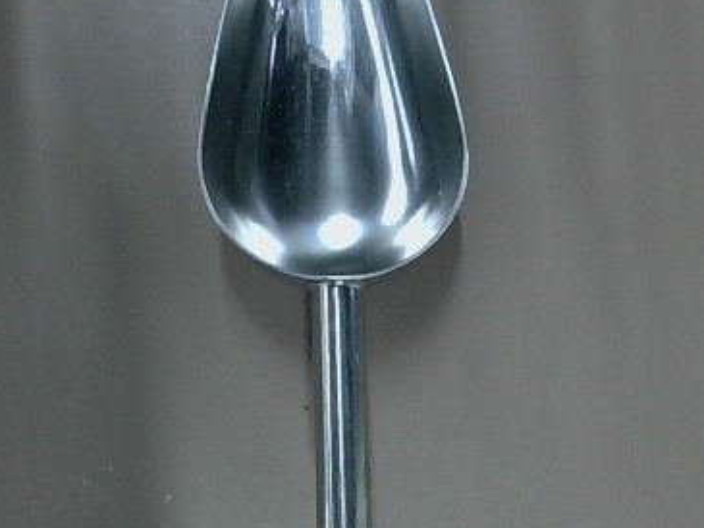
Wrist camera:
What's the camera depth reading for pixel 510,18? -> 14.7 in
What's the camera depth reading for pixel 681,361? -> 14.2 in
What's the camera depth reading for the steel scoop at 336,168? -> 13.1 in
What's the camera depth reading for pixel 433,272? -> 14.1 in
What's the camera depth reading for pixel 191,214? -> 14.0 in
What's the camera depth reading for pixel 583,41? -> 14.7 in
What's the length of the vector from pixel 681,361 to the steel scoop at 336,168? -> 6.2 in
